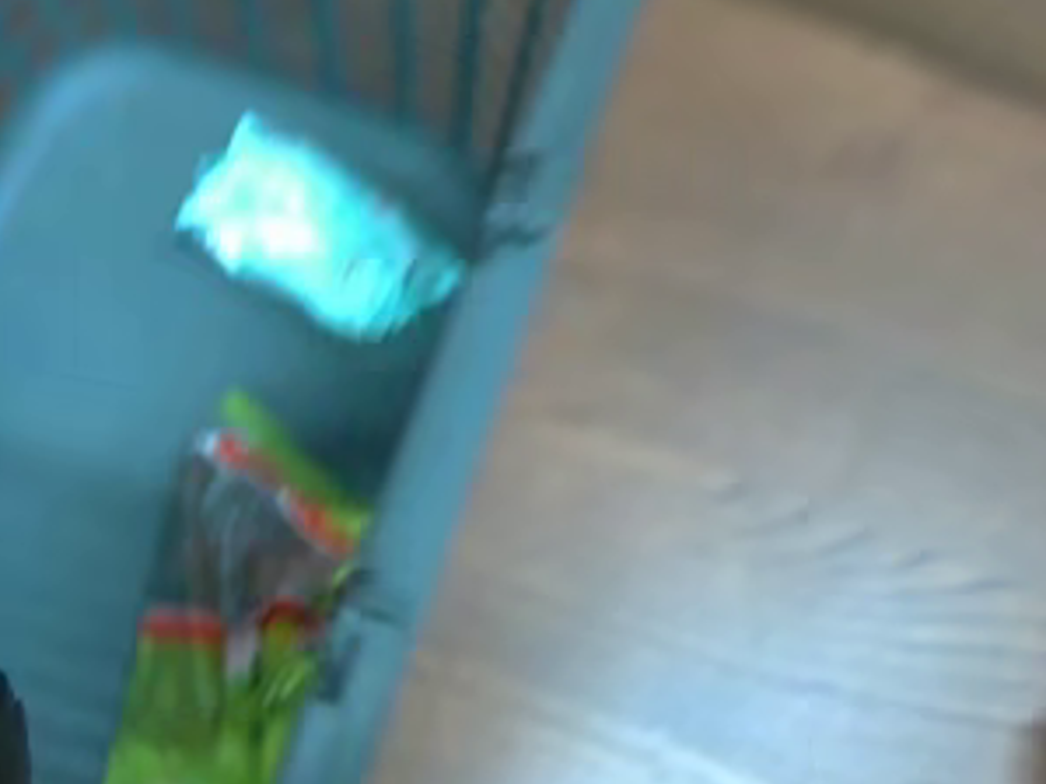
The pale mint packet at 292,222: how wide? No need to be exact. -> Around 6 centimeters, I'd say.
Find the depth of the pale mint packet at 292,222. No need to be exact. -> The camera is 48 centimeters from the pale mint packet at 292,222.
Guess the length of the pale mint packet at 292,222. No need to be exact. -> About 11 centimeters, I think.
